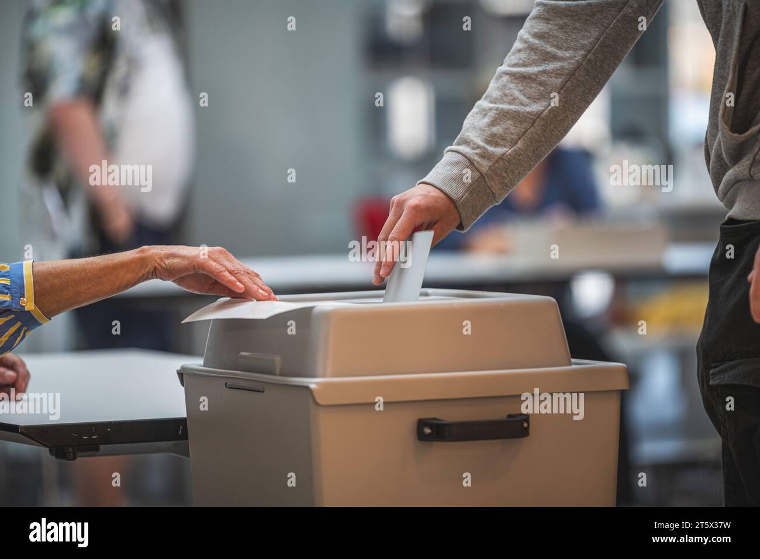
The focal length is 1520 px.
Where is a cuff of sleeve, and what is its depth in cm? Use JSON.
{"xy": [462, 187], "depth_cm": 218.1}
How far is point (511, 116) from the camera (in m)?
2.173
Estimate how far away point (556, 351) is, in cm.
197.0
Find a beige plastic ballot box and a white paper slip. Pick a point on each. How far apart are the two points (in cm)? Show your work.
Beige plastic ballot box: at (400, 404), depth: about 187.4 cm
White paper slip: at (249, 309), depth: about 198.1 cm
Difference across the image: about 22.7 cm
Depth difference = 198.1 - 187.4 = 10.7 cm
Distance = sqrt(difference across the image^2 + depth difference^2) = sqrt(22.7^2 + 10.7^2) = 25.1 cm
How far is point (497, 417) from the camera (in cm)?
192.5
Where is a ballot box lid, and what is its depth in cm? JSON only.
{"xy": [383, 334], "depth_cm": 188.7}
